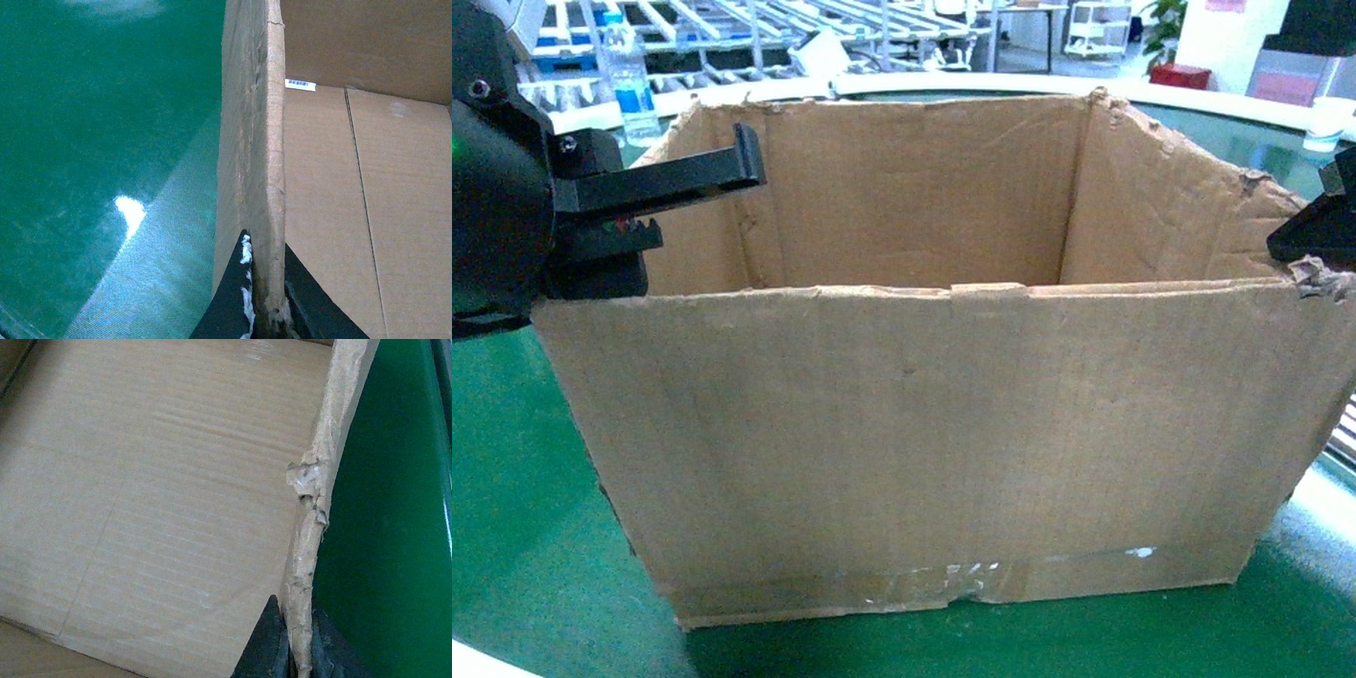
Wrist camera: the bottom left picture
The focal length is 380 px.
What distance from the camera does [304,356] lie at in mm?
337

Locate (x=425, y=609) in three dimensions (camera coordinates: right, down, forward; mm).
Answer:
(150, 76, 273)

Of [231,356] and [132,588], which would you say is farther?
[231,356]

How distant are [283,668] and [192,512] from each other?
22.7cm

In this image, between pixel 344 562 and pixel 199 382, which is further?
pixel 199 382

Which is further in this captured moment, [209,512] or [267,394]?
[267,394]

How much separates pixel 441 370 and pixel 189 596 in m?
0.311

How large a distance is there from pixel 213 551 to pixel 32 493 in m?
0.154

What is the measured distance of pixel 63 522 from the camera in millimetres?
302

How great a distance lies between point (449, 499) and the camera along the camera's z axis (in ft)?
0.997

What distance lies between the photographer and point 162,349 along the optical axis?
355mm

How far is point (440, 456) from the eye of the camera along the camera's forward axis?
1.045 feet

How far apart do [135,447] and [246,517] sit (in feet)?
0.363

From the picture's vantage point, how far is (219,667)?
0.829 ft

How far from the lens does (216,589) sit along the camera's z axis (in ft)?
0.891

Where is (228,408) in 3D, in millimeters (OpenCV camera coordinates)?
(2, -85, 326)

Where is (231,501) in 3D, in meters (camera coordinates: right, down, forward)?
(0.004, -0.005, 0.295)

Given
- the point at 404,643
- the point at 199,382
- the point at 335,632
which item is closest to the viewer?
the point at 335,632

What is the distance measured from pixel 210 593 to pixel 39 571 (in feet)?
0.421

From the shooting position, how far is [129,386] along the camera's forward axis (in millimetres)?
345

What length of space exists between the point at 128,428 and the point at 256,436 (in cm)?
10.7

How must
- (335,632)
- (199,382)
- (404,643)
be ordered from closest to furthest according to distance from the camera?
(335,632) < (404,643) < (199,382)

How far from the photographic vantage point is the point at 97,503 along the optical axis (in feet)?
1.001
